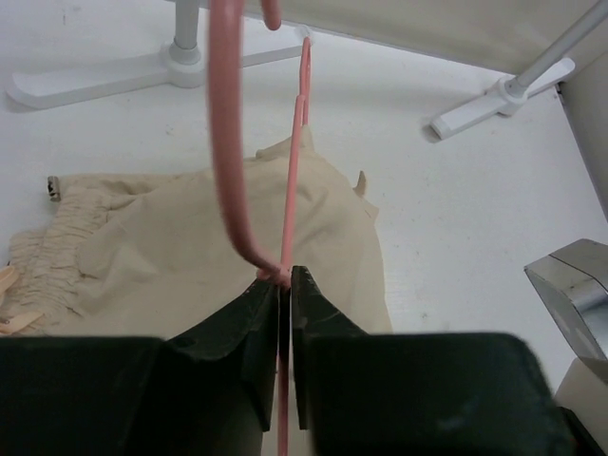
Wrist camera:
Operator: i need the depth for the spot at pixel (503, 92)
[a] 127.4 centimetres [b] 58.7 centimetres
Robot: b
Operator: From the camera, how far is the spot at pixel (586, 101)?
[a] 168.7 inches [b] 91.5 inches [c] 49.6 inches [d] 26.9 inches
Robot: d
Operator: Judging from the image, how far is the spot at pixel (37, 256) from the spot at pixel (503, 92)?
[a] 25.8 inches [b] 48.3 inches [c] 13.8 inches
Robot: a
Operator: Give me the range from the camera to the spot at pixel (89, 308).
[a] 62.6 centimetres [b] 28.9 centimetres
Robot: b
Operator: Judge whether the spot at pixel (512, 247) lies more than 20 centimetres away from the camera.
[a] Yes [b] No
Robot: a
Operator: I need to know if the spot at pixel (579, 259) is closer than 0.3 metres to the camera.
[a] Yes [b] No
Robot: a
